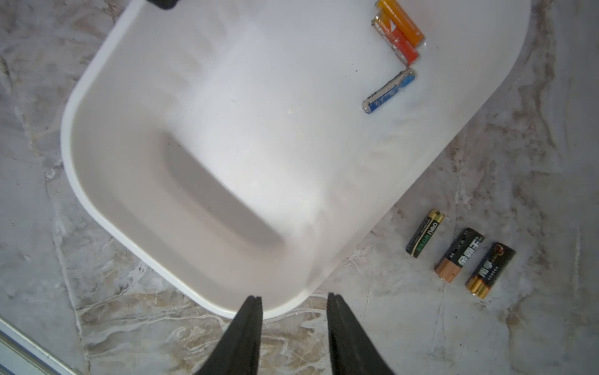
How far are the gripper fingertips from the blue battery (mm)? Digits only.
161

